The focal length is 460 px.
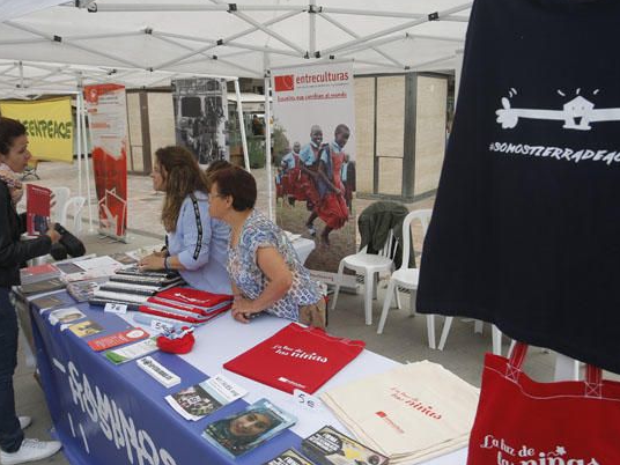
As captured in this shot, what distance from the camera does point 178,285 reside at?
248 cm

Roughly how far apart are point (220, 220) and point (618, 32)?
1.92 metres

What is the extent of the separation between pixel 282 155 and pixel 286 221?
0.68 metres

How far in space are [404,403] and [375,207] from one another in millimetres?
3242

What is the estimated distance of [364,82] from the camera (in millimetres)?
9810

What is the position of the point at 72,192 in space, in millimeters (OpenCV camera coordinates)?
(-5984, -1009, 11388)

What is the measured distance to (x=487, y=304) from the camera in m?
1.02

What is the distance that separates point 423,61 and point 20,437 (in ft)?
15.4

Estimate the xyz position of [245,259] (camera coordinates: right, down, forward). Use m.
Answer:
(-0.30, 0.13, 2.16)

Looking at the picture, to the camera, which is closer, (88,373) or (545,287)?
(545,287)

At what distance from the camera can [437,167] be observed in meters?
11.1

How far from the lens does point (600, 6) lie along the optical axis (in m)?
0.82

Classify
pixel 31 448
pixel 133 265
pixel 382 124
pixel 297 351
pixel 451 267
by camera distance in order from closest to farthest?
pixel 451 267
pixel 297 351
pixel 31 448
pixel 133 265
pixel 382 124

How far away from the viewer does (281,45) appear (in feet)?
15.0

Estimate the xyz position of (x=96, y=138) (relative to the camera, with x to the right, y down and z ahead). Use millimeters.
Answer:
(-3274, -1448, 6930)

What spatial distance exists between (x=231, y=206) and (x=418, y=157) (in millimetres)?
8240

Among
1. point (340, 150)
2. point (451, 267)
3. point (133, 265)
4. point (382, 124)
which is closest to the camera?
point (451, 267)

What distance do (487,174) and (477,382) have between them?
8.58 ft

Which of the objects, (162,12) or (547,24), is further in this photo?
(162,12)

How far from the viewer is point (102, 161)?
22.9 ft

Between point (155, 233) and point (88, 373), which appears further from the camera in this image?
point (155, 233)

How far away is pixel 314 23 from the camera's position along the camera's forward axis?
3600 mm

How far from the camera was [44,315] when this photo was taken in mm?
2248
